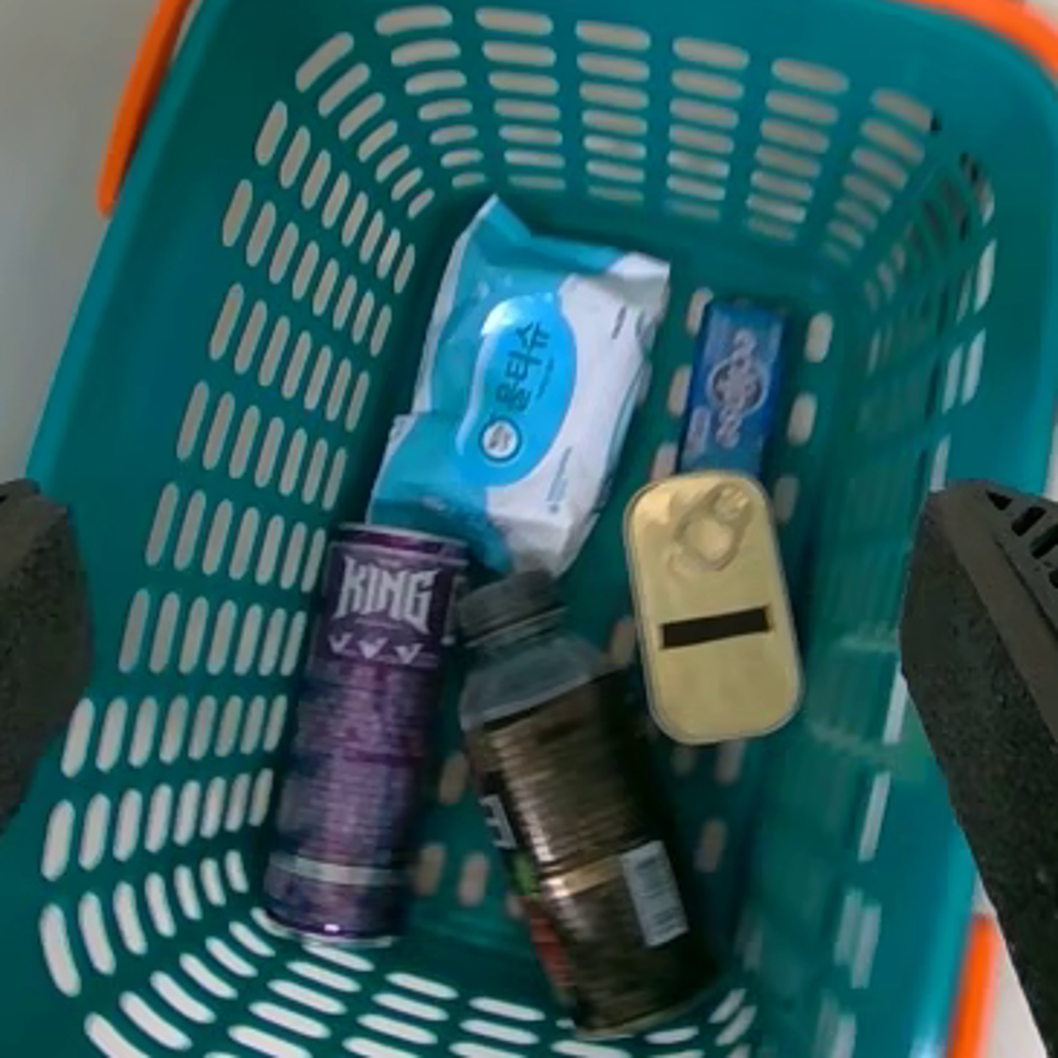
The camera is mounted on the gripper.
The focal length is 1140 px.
[request] If the small blue packet at (737, 389) and the wet-wipe pack were packed in a box in reverse order from how the photo shows them, which side would the wet-wipe pack be on, right or left?
[A] left [B] right
[reply] B
[request] Which half of a mirrored copy of this photo contains the small blue packet at (737, 389), left or right?
[A] left [B] right
[reply] A
[request] Turn this picture through a full turn: is the gold tin at (714, 621) then on the right or left of it?
[A] left [B] right
[reply] B
[request] Cropping in from just one edge, from which edge, top or bottom, would the small blue packet at (737, 389) survive longer than the dark bottle at (592, 839)?
[A] bottom [B] top
[reply] A
[request] If the items were numbered upward starting from the bottom of the picture, which of the wet-wipe pack or the dark bottle at (592, 839) gets the smaller number?
[A] the dark bottle [B] the wet-wipe pack
[reply] A
